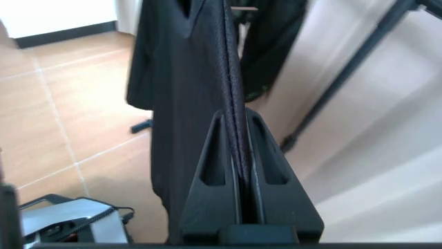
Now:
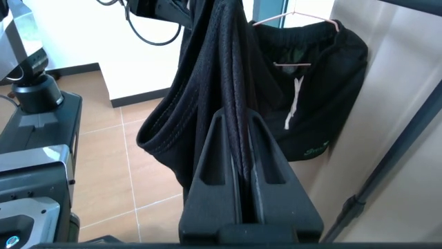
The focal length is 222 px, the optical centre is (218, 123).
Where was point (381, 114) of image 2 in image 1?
[313, 60]
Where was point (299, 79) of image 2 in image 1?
[244, 25]
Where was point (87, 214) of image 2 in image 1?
[16, 175]
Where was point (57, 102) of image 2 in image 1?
out of view
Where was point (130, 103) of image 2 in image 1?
[43, 43]
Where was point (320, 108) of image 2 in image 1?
[262, 55]
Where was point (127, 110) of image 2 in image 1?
[42, 52]
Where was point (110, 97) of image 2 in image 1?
[9, 35]
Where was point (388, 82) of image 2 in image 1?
[322, 31]
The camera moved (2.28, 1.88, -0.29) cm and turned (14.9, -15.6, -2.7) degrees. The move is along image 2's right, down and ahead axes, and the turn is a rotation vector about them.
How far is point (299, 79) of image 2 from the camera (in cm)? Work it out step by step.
Same point in image 1: (244, 25)
Lens distortion: small
With the camera's turn undone = (244, 25) rotated by (-14.9, 15.6, 2.7) degrees = (308, 87)
Parallax in x = 308 − 299 = 9 px, too small to triangulate
Depth ≈ 56.0 cm
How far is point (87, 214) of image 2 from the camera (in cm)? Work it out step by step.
Same point in image 1: (16, 175)
Lens distortion: small
With the camera's turn undone = (16, 175) rotated by (-14.9, 15.6, 2.7) degrees = (92, 217)
Parallax in x = 92 − 87 = 5 px, too small to triangulate
Depth ≈ 122.2 cm
